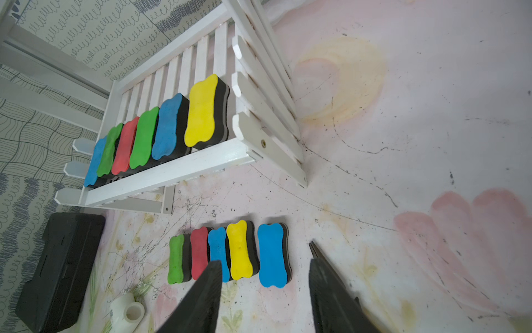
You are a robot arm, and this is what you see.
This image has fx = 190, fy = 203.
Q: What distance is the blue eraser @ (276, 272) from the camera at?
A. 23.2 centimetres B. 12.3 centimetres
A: A
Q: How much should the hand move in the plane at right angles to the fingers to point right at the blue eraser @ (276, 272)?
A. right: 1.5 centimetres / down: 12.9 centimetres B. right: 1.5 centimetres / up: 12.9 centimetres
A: A
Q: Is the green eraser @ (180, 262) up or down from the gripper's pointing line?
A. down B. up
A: A
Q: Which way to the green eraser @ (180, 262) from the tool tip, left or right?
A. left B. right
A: A
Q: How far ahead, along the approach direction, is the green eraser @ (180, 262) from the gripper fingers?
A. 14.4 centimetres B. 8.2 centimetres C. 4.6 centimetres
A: A
